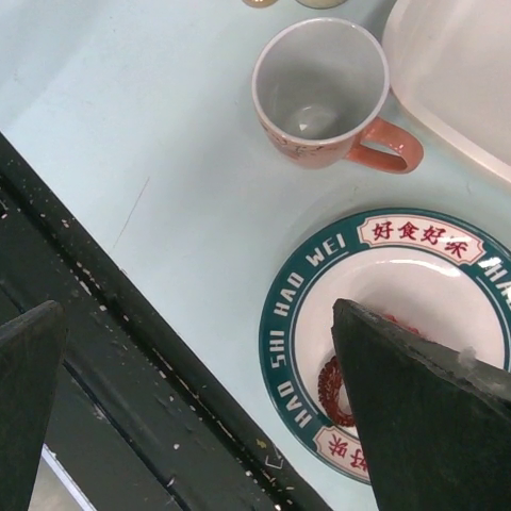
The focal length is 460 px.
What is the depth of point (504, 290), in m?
0.321
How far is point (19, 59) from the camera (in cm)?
44.1
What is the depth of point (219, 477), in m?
0.362
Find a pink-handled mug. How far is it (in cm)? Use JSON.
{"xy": [319, 73], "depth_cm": 32.3}
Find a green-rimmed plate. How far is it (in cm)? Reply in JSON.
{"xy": [410, 261], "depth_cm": 34.3}
